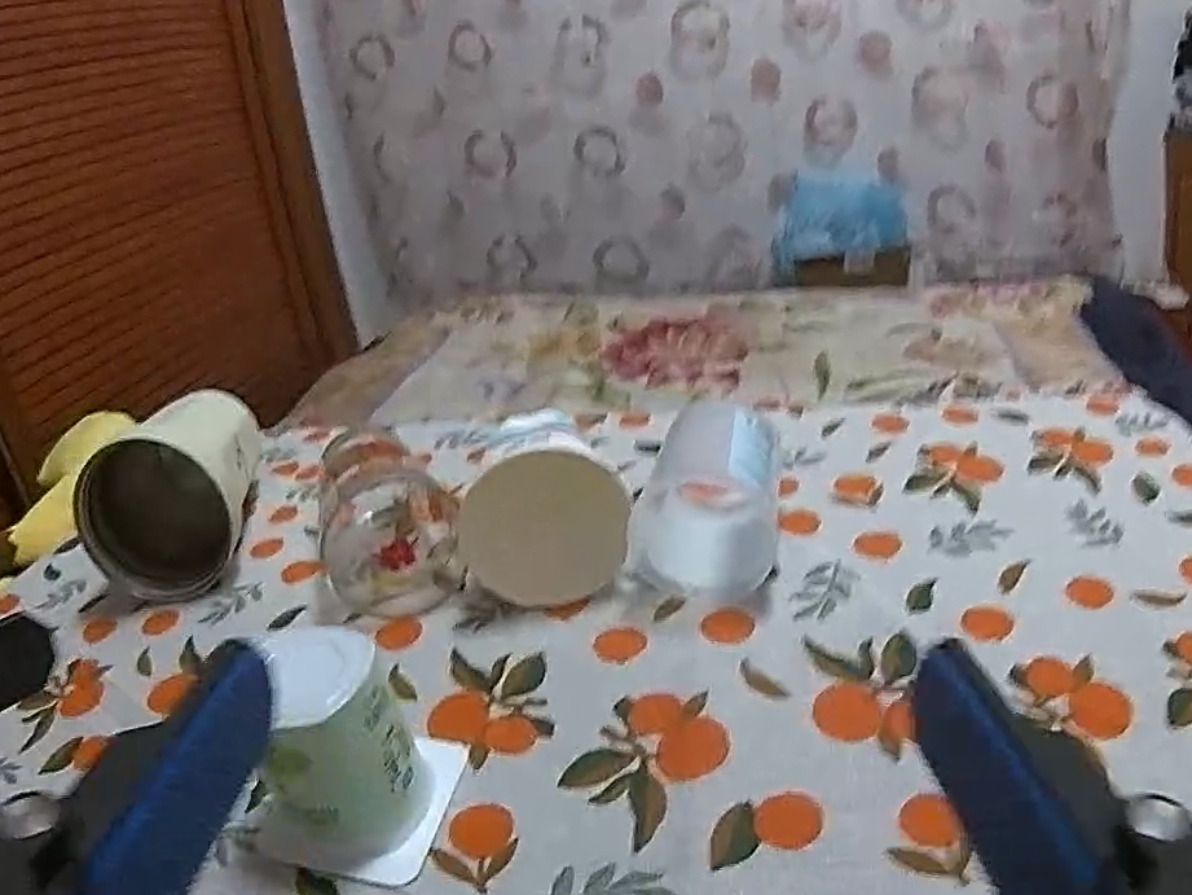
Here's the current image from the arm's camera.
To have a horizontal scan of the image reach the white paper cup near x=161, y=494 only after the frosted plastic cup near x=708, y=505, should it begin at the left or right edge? right
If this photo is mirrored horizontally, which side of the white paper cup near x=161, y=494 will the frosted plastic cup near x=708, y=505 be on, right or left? left
